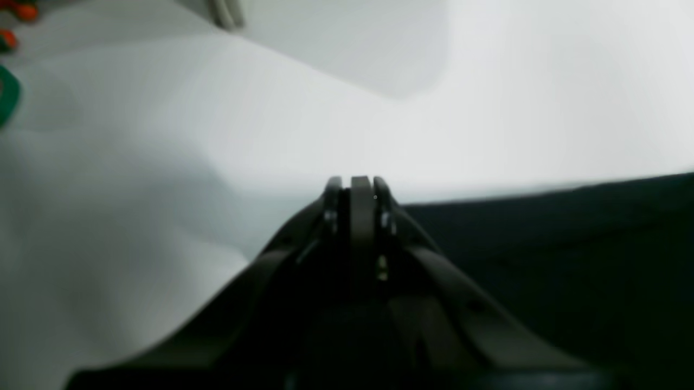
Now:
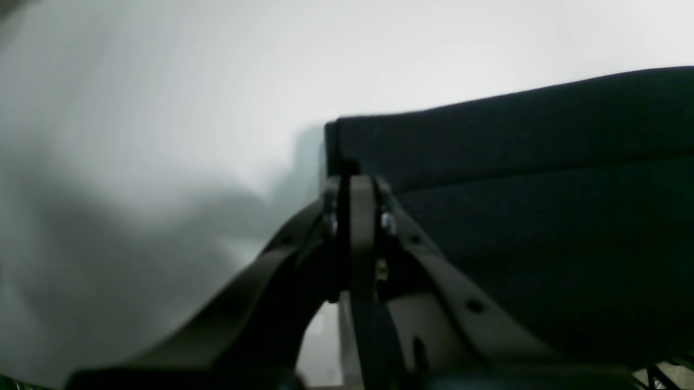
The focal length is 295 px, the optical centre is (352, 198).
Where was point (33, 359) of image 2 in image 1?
out of view
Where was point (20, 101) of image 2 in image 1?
out of view
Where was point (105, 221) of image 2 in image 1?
out of view
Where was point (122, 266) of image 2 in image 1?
out of view
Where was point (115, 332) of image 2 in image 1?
out of view
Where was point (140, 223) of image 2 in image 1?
out of view
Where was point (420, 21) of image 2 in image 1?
hidden
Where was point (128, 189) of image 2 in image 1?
out of view
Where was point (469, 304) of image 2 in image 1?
on the gripper
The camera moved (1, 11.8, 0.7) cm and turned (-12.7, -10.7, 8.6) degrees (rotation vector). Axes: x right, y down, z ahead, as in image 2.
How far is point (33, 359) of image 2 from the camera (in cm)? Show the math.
Match in image 1: out of view, so can't triangulate
Depth ≈ 27.5 cm
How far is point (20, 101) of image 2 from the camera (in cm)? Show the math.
Match in image 1: out of view, so can't triangulate
Depth ≈ 28.0 cm
